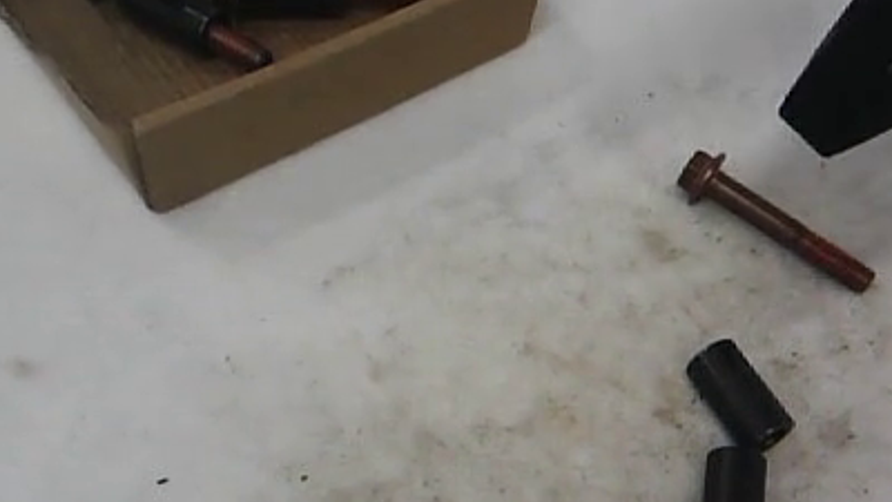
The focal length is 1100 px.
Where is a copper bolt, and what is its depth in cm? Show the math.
Pixel: (703, 181)
Edge pixels: (688, 163), (853, 291)
Apparent size = sqrt((853 - 688)**2 + (291 - 163)**2) = 209 px
Actual size ~ 7.1 cm
Distance = focal length * actual size / apparent size = 1100 * 7.1 / 209 = 37.4 cm
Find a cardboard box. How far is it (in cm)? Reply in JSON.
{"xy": [183, 121], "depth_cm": 32.2}
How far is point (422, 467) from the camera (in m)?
0.320
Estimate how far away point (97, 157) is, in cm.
35.5
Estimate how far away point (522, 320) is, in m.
0.350
